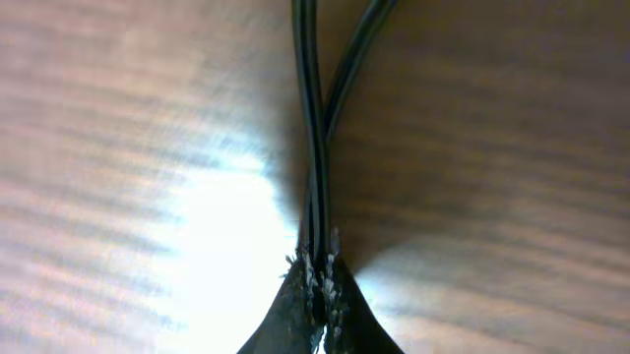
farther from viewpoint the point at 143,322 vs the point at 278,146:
the point at 143,322
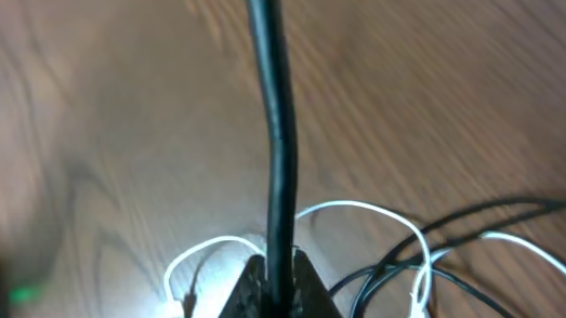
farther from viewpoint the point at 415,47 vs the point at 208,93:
the point at 208,93
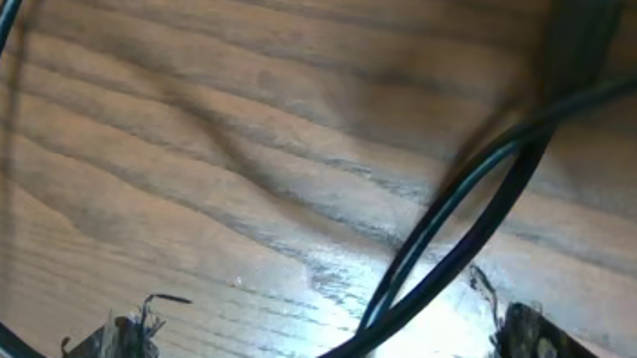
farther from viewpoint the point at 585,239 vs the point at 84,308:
the point at 84,308
